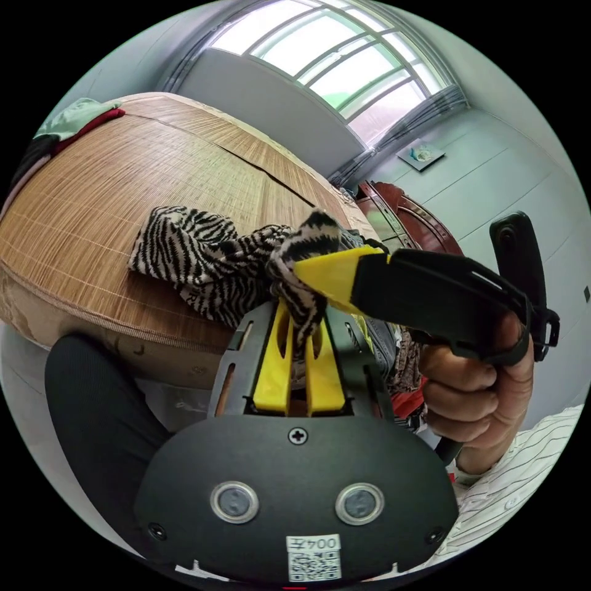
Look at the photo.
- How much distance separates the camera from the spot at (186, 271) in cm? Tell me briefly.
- Roughly 21.1 cm from the viewpoint.
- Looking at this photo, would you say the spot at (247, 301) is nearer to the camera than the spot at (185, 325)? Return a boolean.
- false
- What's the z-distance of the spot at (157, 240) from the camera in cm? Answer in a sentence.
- It's 18.8 cm away.
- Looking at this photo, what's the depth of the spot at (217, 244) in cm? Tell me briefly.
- 23.3 cm from the camera.
